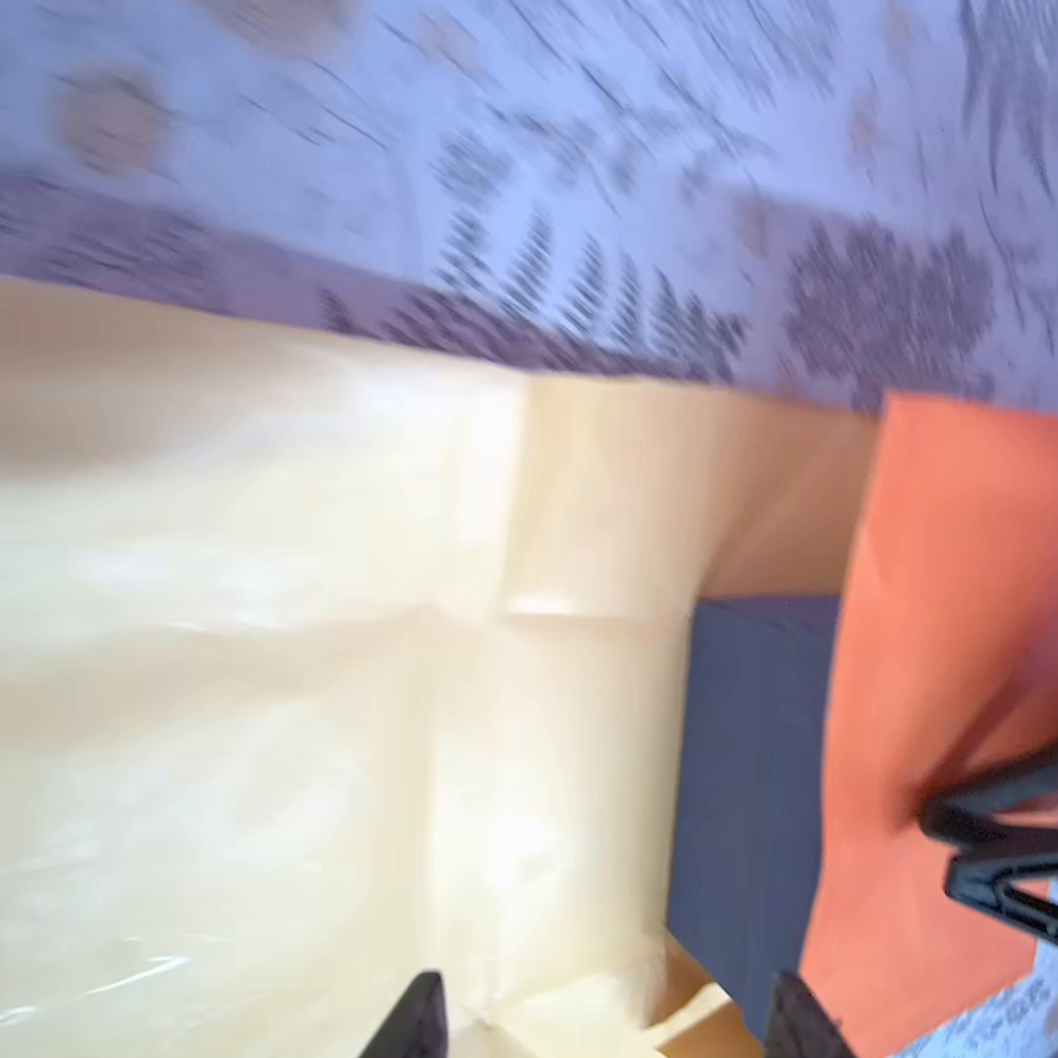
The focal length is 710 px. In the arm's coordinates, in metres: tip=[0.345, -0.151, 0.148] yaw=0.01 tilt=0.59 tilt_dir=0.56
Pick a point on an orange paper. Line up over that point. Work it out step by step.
Orange paper: pixel (982, 550)
Where the gripper would land: (394, 710)
Offset right in the image ~ 0.158 m
Offset up in the image ~ 0.042 m
Image right, in the arm's axes = (cos(yaw), sin(yaw)) = (cos(0.01), sin(0.01)) = (1.000, 0.010)
Image up, in the arm's axes = (-sin(yaw), cos(yaw)) = (-0.010, 1.000)
Move = offset right * image right + offset up * image up = 0.158 * (1.000, 0.010) + 0.042 * (-0.010, 1.000) = (0.158, 0.044) m
New position = tip + move = (0.345, -0.151) + (0.158, 0.044) = (0.503, -0.107) m
Distance to move = sqrt(0.158**2 + 0.044**2) = 0.164 m
Lined up already (within 0.02 m)? 0.164 >= 0.02, so no
